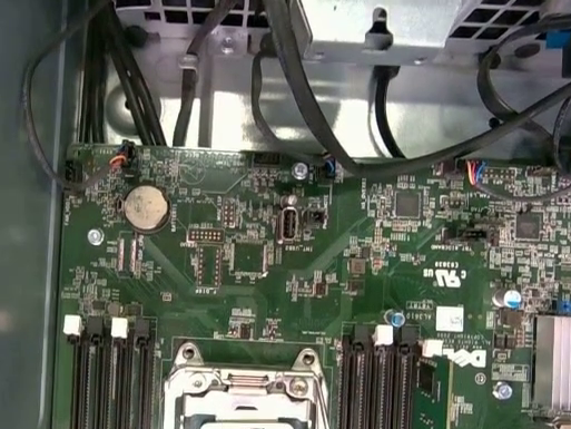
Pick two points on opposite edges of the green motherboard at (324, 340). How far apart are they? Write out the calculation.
Physical size ≈ 21.8 cm
Opposite edges: (60, 332), (534, 348)
Size in the image = sqrt((534 - 60)^2 + (348 - 332)^2) = 474 px
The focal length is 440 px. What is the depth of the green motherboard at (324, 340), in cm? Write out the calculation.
Depth = focal length * physical size / size in the image = 440 * 21.8 / 474 = 20.2 cm
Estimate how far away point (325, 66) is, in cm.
22.3
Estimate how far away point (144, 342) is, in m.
0.19
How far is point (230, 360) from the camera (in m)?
0.21
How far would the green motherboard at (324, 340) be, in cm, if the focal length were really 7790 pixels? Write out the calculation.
Depth = focal length * physical size / size in the image = 7790 * 21.8 / 474 = 358.3 cm
